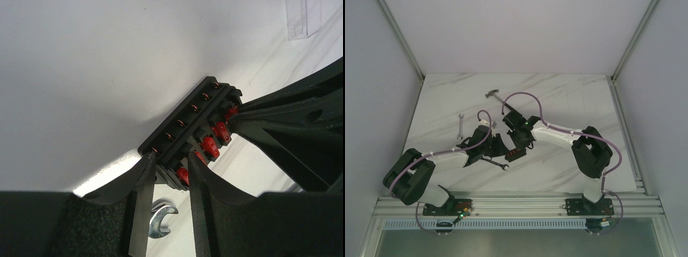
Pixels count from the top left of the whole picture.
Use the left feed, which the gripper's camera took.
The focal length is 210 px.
Can you tell how far the fuse box near [187, 125] is from the camera? Answer in a sentence.
The image puts the fuse box near [187, 125] at a depth of 15.7 centimeters.
How far should the hand move laterally to line up with the fuse box near [187, 125]? Answer in a sentence.
The TCP must translate sideways to align with the fuse box near [187, 125], by 1.8 centimeters right.
